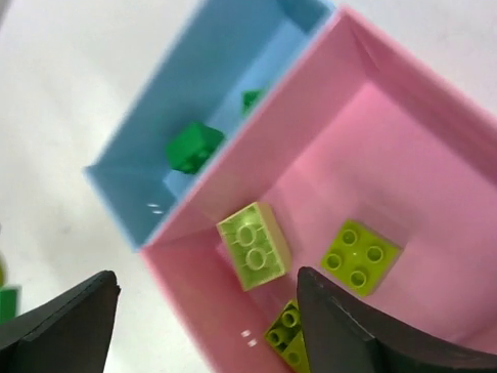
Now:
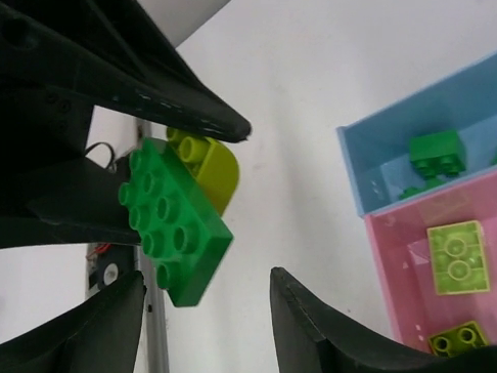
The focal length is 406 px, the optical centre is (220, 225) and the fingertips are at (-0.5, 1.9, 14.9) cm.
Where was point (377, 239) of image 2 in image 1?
[159, 267]
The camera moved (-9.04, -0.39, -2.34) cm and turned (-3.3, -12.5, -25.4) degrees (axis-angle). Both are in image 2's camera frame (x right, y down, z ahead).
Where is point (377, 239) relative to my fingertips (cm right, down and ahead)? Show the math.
In image 1: (159, 267)
Lens distortion: small
With the camera's turn undone = (159, 267) rotated by (3.3, 12.5, 25.4) degrees = (238, 233)
Disparity in x = 238 - 377 = -139 px
Pixels from centre = 238 - 220 = 18 px
Depth = (focal length * move right - pixels from centre * move ahead) / disparity = (406 * (-9.04) - 18 * (-2.34)) / (-139) = (-3670.24 - (-42.12)) / (-139) = -3628.12 / (-139) = 26.1 cm
Right of the camera = (x - centre x) * depth / focal length = (377 - 220) * 26.1 / 406 = 10.1 cm
Down from the camera = (y - centre y) * depth / focal length = (239 - 225) * 26.1 / 406 = 0.9 cm
Offset = (right, down, depth) - fingertips = (10.1, 0.9, 26.1) - (-0.5, 1.9, 14.9) = (10.6, -1.0, 11.2) cm
Is that point where the fingertips would close? no
